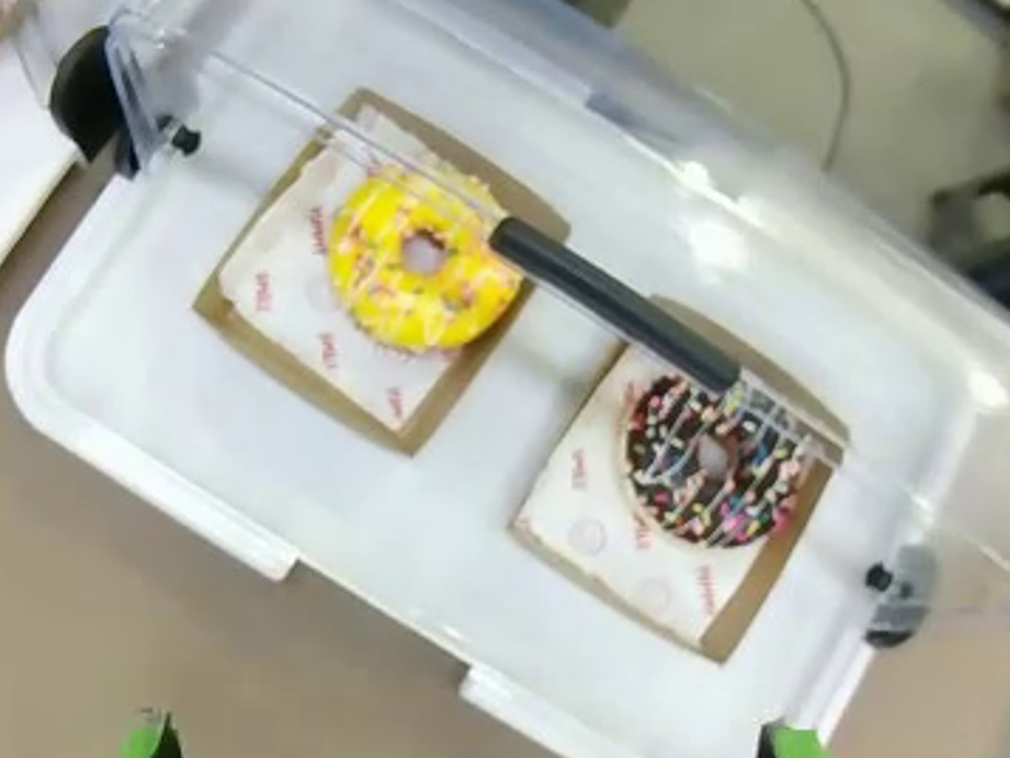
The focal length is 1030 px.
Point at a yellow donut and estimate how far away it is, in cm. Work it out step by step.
Location: (422, 281)
Endpoints: (347, 197), (482, 331)
Span in pixels = √((482 - 347)² + (331 - 197)²) = 190 px
Real span ≈ 9.2 cm
Depth = focal length × real span / span in pixels = 1030 × 9.2 / 190 = 49.9 cm
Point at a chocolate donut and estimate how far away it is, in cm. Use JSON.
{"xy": [711, 462], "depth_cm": 48.4}
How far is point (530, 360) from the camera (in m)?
0.514
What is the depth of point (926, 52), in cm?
154.2
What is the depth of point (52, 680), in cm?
48.5
